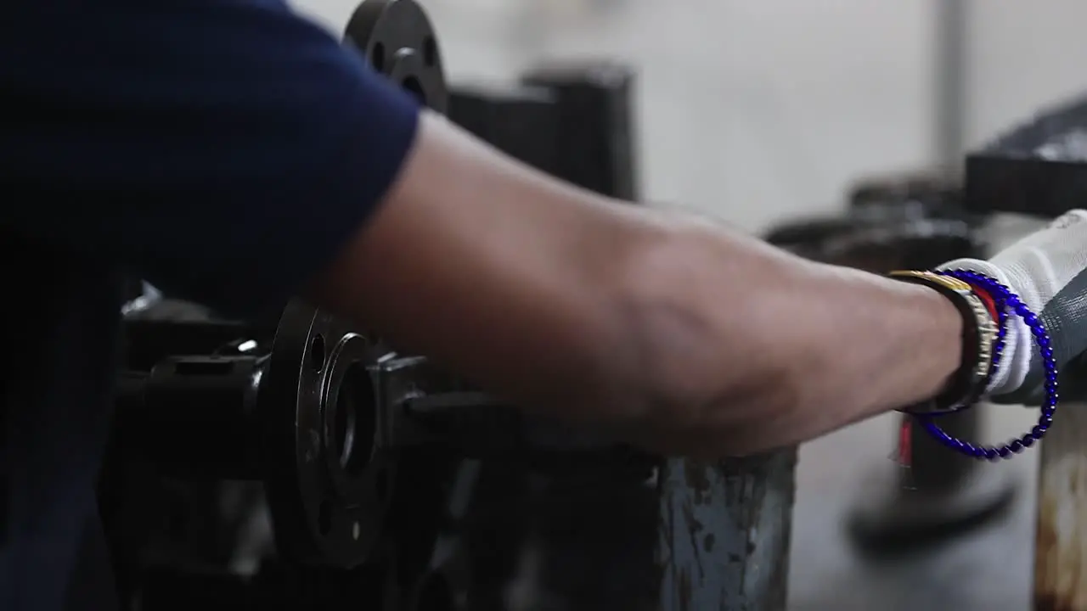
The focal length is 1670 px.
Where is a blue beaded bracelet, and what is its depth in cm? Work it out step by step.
Position in the image: (1047, 363)
Edge pixels: (997, 459), (1010, 289)
Span in pixels = √((1010 − 997)² + (459 − 289)²) = 170 px
Real span ≈ 7.9 cm
Depth = focal length × real span ÷ span in pixels = 1670 × 7.9 ÷ 170 = 77.6 cm
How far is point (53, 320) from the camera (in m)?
0.675
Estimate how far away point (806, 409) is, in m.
0.669
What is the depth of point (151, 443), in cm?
84.1
